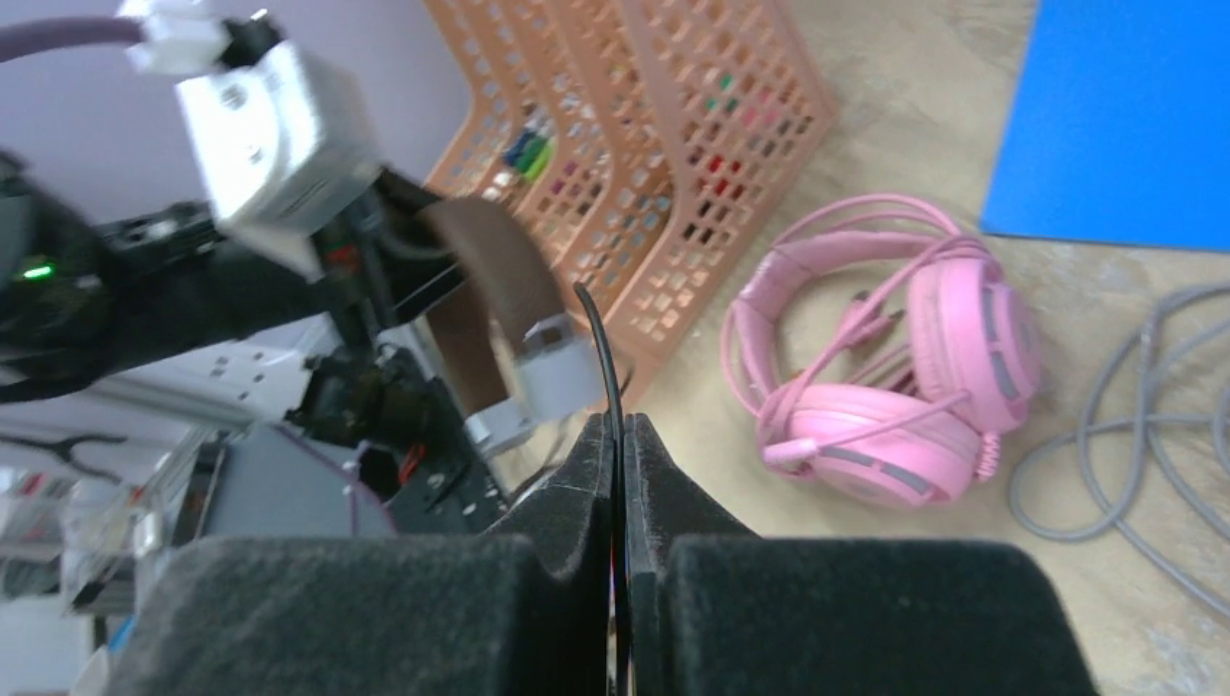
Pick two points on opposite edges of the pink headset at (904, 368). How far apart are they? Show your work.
Actual span ≈ 19.6 cm
Endpoints: (752, 279), (1008, 430)
Span in the image = sqrt((1008 - 752)^2 + (430 - 279)^2) = 297 px
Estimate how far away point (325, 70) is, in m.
0.188
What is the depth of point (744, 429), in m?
0.477
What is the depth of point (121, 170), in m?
0.638
